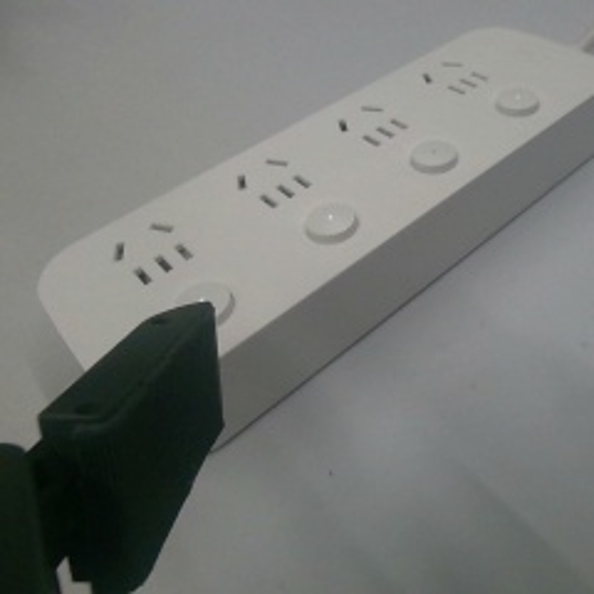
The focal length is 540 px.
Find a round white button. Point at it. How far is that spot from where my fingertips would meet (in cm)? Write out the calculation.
Where the fingertips would meet: at (408, 328), depth ≈ 11.2 cm
Round white button: at (332, 223), depth ≈ 15.0 cm
Ahead = object depth - fingertip depth = 15.0 - 11.2 = 3.8 cm
Right of the fingertips ≈ -1.8 cm
Down from the fingertips ≈ -2.7 cm
Straight-line distance = √(ahead² + right² + down²) = √(3.8² + (-1.8)² + (-2.7)²) = 5.0 cm
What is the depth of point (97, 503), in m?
0.06
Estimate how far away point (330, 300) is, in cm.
14.3
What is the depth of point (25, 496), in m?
0.05
